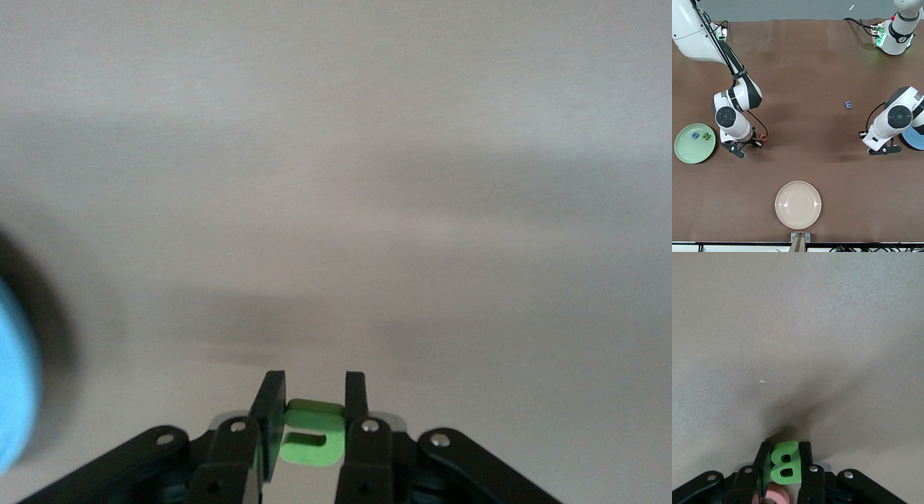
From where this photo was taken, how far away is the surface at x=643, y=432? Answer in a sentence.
The surface at x=643, y=432 sits 23.6 cm from the camera.
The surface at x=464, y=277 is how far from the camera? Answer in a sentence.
The surface at x=464, y=277 has a depth from the camera of 21.6 cm.
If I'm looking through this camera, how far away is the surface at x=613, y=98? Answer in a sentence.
In camera coordinates, the surface at x=613, y=98 has a depth of 18.7 cm.
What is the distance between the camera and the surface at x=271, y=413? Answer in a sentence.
The distance between the lens and the surface at x=271, y=413 is 13.1 cm.
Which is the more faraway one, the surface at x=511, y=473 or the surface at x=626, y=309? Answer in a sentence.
Given the surface at x=511, y=473 and the surface at x=626, y=309, the farther one from the lens is the surface at x=626, y=309.
